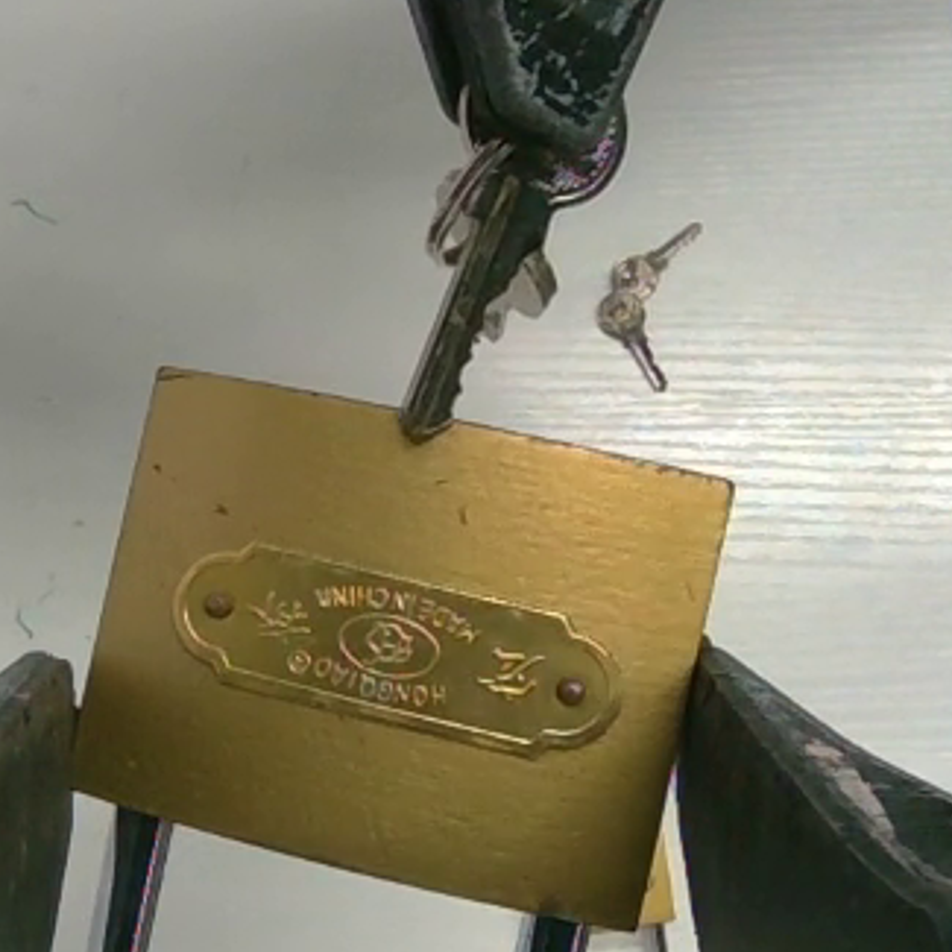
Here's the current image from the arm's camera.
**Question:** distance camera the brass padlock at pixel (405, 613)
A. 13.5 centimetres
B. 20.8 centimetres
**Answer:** A. 13.5 centimetres

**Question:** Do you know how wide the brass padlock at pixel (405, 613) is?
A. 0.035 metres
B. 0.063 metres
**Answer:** B. 0.063 metres

